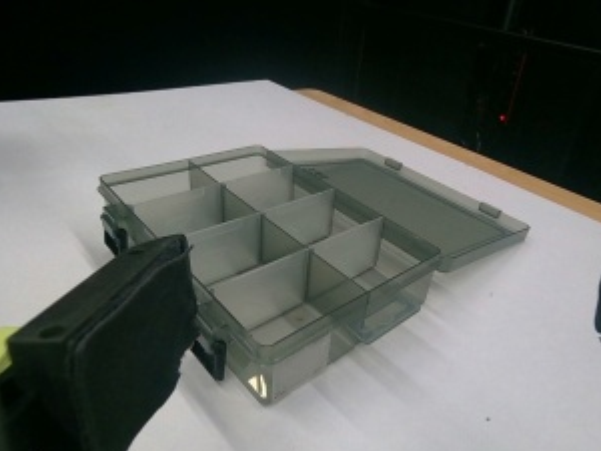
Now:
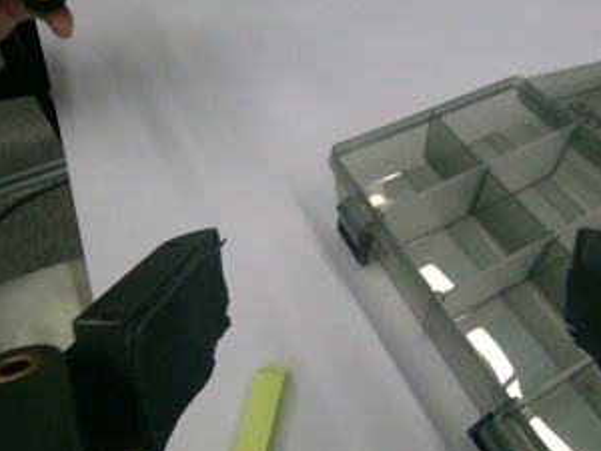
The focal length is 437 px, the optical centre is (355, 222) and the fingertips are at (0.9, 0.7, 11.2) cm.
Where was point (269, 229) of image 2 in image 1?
[43, 251]
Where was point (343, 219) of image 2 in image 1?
[106, 226]
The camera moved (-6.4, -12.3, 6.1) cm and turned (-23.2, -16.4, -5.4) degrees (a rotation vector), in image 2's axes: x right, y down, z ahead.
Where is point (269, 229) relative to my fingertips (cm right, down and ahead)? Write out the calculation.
In image 1: (43, 251)
Lens distortion: small
Without the rotation = (43, 251) rotated by (23.2, 16.4, 5.4) degrees = (198, 54)
Shift in y = 54 - 229 = -175 px
Pixels from centre = 54 - 222 = -168 px
Depth = (focal length * move down - pixels from centre * move ahead) / shift = (437 * (-12.3) - (-168) * 6.1) / (-175) = (-5375.1 - (-1024.8)) / (-175) = -4350.3 / (-175) = 24.9 cm
Right of the camera = (x - centre x) * depth / focal length = (269 - 355) * 24.9 / 437 = -4.9 cm
Down from the camera = (y - centre y) * depth / focal length = (229 - 222) * 24.9 / 437 = 0.4 cm
From the fingertips = (right, down, depth) - fingertips = (-4.9, 0.4, 24.9) - (0.9, 0.7, 11.2) = (-5.8, -0.3, 13.7) cm
Would the fingertips close on that exact spot? no
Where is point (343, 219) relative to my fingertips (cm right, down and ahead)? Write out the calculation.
In image 1: (106, 226)
Lens distortion: small
Without the rotation = (106, 226) rotated by (23.2, 16.4, 5.4) degrees = (248, 31)
Shift in y = 31 - 219 = -188 px
Pixels from centre = 31 - 222 = -191 px
Depth = (focal length * move down - pixels from centre * move ahead) / shift = (437 * (-12.3) - (-191) * 6.1) / (-188) = (-5375.1 - (-1165.1)) / (-188) = -4210 / (-188) = 22.4 cm
Right of the camera = (x - centre x) * depth / focal length = (343 - 355) * 22.4 / 437 = -0.6 cm
Down from the camera = (y - centre y) * depth / focal length = (219 - 222) * 22.4 / 437 = -0.2 cm
From the fingertips = (right, down, depth) - fingertips = (-0.6, -0.2, 22.4) - (0.9, 0.7, 11.2) = (-1.5, -0.9, 11.2) cm
Would the fingertips close on that exact spot? no
